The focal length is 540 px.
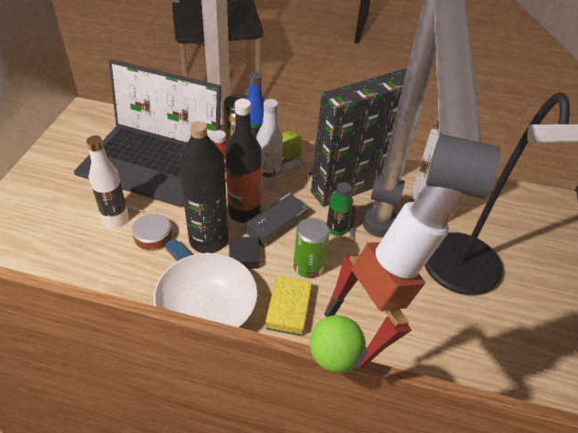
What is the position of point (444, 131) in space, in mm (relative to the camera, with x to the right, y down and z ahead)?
(168, -92, 589)

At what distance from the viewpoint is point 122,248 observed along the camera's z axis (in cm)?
115.5

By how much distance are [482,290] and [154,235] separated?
690 millimetres

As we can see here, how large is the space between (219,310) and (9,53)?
2.550 ft

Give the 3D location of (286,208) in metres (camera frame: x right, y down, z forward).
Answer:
(-0.006, -0.017, 1.211)

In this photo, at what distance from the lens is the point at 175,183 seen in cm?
128.4

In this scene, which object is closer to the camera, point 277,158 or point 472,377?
point 472,377

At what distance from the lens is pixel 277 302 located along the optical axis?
1.05m

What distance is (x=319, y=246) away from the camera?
105.1cm

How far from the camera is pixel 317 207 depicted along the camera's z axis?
126.9 centimetres

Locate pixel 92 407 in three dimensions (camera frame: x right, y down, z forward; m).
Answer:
(-0.438, 0.426, 1.178)

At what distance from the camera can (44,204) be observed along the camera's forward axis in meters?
1.23

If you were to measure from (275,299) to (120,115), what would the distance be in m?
0.69

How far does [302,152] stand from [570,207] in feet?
2.16

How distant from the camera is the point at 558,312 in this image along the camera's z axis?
110.3cm

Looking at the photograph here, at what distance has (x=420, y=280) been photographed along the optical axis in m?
0.64

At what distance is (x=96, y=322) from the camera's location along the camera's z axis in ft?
2.86

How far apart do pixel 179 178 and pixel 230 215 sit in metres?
0.18

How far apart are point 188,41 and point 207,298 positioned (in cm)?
186.8
